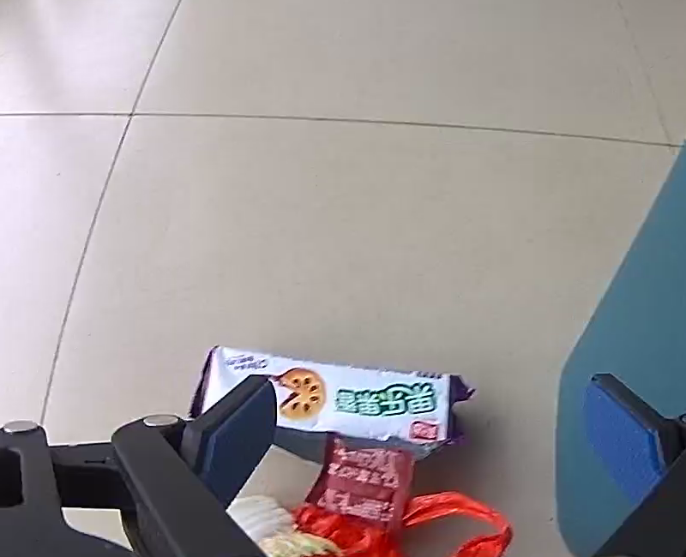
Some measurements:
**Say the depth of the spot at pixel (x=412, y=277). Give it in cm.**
55.3cm

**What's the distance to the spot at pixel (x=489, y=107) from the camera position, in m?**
0.656m

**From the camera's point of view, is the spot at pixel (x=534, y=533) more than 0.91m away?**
no

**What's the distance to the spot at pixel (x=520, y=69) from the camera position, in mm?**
688mm

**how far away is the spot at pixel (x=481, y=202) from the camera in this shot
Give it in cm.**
59.3cm

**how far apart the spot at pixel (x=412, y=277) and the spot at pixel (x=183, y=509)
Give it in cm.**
48.4cm

